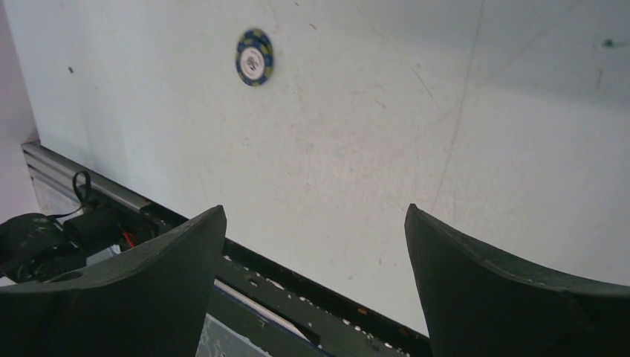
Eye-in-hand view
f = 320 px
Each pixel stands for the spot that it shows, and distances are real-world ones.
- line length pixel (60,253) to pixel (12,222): 0.07 meters
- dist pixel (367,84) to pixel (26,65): 0.59 meters
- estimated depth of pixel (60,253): 0.41 meters
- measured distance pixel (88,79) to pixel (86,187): 0.18 meters
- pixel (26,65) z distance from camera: 0.52 meters
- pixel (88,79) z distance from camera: 0.44 meters
